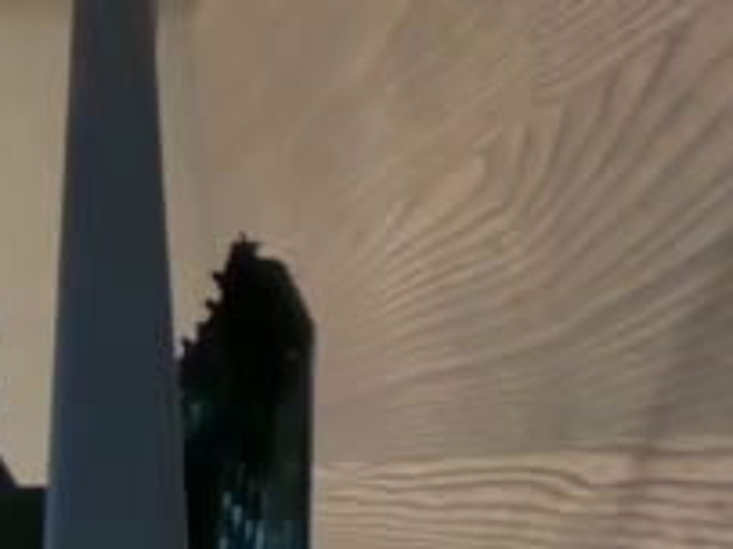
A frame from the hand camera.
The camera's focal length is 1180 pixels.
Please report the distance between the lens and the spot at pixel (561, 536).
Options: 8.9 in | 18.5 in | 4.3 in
18.5 in
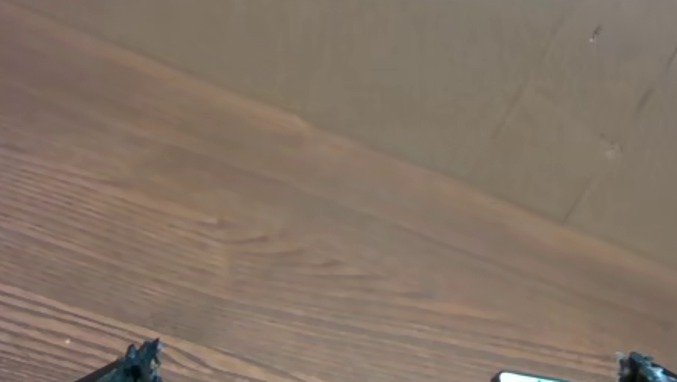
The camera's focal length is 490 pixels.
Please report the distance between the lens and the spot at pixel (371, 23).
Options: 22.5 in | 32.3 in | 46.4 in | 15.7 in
22.5 in
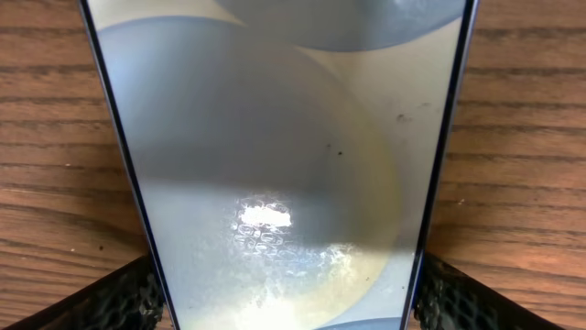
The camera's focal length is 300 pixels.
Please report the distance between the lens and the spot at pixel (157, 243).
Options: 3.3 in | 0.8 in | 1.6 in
3.3 in
